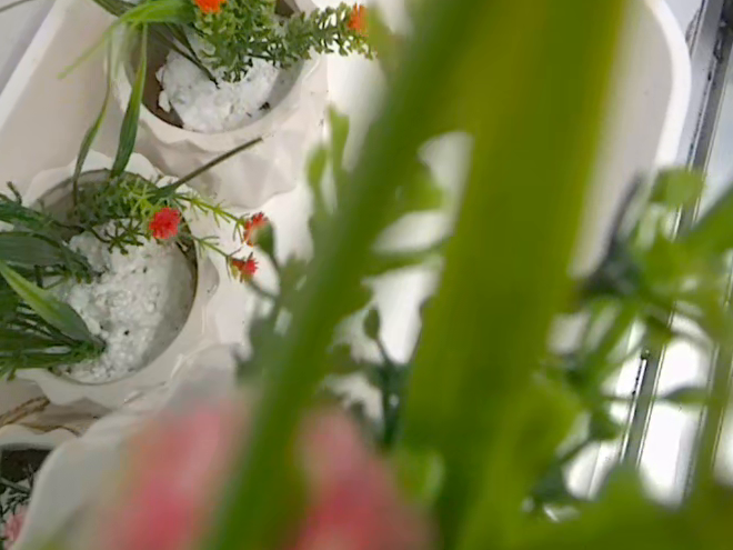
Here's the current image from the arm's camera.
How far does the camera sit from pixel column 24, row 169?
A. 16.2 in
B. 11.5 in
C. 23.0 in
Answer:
B
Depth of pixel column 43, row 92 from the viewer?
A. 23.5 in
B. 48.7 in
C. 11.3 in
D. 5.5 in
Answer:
C
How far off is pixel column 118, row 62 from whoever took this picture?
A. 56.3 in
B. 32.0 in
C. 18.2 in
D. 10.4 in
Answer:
D
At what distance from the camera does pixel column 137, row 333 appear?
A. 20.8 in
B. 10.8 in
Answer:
B
